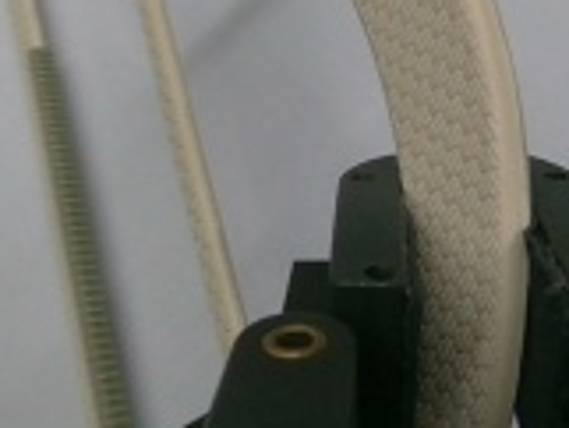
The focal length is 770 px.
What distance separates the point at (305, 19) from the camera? The estimated depth of the point at (305, 19) from the camera is 188 mm.
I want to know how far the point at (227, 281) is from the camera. The estimated depth of the point at (227, 281) from the camera is 167 mm.
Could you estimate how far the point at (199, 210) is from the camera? The point at (199, 210) has a depth from the camera of 177 mm.
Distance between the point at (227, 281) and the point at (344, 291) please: The Euclidean distance from the point at (227, 281) to the point at (344, 291) measures 97 mm.
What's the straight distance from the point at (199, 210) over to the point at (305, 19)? As the crow flies, the point at (199, 210) to the point at (305, 19) is 54 mm.
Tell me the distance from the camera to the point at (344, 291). In this image, the depth of the point at (344, 291) is roughly 72 mm.
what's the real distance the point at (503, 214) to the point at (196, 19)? Taking depth into account, the point at (503, 214) and the point at (196, 19) are 135 mm apart.
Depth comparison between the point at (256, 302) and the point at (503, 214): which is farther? Comparing how far the point at (256, 302) and the point at (503, 214) are from the camera, the farther is the point at (256, 302).
